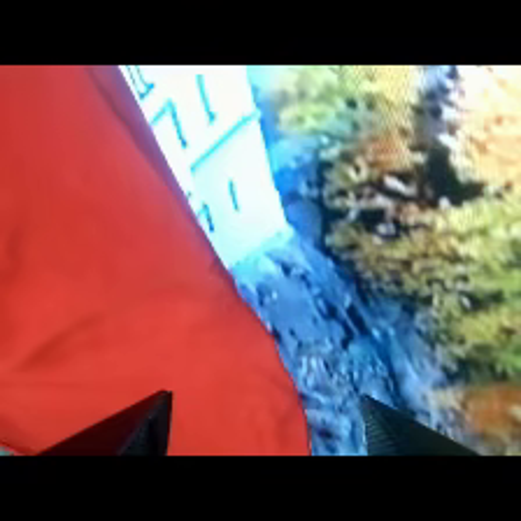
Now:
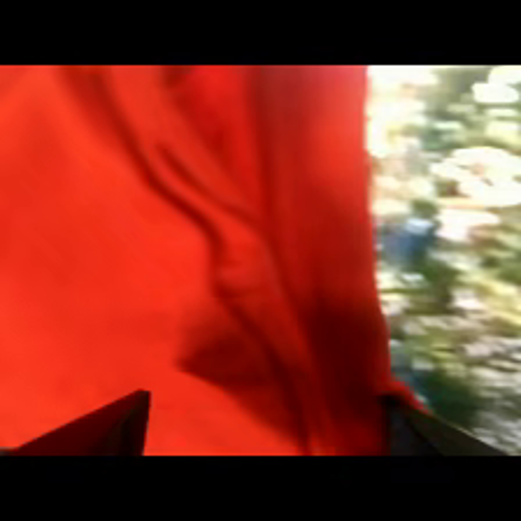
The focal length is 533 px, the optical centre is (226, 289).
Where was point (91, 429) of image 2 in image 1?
on the gripper
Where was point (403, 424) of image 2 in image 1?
on the gripper
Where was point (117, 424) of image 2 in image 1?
on the gripper
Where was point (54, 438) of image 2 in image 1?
on the gripper
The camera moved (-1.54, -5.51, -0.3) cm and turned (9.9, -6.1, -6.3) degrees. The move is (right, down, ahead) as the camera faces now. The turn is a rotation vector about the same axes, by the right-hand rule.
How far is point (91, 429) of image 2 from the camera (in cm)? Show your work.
In image 1: it moves with the camera, so can't triangulate
Estimated depth ~ 12.9 cm
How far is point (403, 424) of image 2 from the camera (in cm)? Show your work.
In image 1: it moves with the camera, so can't triangulate
Estimated depth ~ 14.3 cm
